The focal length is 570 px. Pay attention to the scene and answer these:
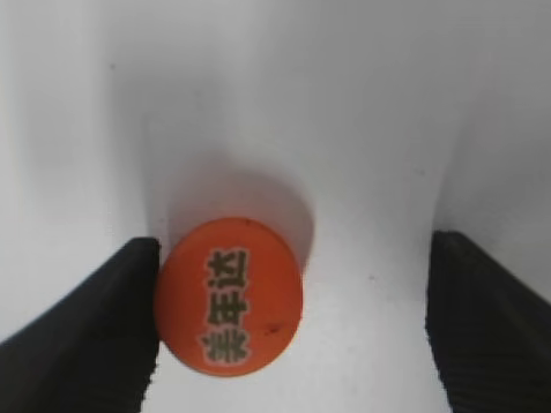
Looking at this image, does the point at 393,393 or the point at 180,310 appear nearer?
the point at 180,310

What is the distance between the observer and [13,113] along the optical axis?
4.44 inches

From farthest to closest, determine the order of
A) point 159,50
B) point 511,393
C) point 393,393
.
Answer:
point 393,393 > point 159,50 > point 511,393

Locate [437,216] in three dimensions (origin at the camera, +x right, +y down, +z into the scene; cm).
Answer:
(3.1, 0.2, 11.0)

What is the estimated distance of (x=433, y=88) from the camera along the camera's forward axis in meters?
0.098

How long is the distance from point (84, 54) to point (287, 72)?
0.123 ft

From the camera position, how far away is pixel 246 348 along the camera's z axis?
4.04 inches

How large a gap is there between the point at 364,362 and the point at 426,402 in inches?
0.70

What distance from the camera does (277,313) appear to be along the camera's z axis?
4.07 inches

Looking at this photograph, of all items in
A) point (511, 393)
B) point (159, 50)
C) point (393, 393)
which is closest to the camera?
point (511, 393)

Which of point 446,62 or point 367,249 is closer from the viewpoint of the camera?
point 446,62

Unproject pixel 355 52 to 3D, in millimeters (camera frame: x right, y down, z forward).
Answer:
(14, -27, 97)

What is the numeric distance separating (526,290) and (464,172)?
0.078 feet

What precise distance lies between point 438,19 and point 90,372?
3.04 inches

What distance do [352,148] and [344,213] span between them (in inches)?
0.56

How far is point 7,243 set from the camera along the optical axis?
0.128m

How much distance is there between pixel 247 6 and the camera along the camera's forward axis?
9.6 cm

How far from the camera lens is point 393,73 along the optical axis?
0.320 feet

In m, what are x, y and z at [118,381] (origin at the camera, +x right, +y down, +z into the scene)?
(-0.026, 0.029, 0.098)

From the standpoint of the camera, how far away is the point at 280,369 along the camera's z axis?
5.29 inches

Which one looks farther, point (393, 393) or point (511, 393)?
point (393, 393)

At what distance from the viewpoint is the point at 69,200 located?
0.395ft

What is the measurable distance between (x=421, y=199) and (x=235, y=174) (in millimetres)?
37
